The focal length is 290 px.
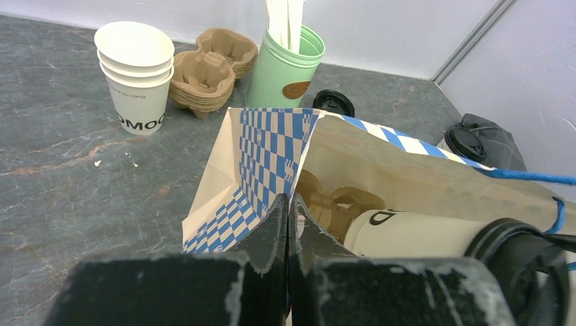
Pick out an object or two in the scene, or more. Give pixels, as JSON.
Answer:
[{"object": "cup", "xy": [414, 234]}]

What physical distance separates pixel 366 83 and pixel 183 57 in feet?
1.62

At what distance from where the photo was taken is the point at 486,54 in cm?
85.0

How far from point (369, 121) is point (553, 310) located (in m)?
0.57

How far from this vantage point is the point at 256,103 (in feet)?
1.81

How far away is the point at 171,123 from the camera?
0.49 meters

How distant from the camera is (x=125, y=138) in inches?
17.46

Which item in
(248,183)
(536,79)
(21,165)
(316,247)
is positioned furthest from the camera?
(536,79)

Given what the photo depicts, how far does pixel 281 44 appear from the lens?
49.2 centimetres

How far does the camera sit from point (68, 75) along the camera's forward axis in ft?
1.56

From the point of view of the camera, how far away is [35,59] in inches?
18.63

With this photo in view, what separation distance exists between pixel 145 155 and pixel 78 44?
276 mm

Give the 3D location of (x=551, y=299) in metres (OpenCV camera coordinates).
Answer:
(0.136, 0.072, 0.154)

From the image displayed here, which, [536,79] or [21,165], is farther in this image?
[536,79]

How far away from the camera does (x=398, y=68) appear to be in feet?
2.98

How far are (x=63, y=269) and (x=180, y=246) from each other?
0.401 ft

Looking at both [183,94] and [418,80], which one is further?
[418,80]

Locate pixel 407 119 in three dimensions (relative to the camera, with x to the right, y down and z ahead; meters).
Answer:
(0.297, -0.116, 0.760)
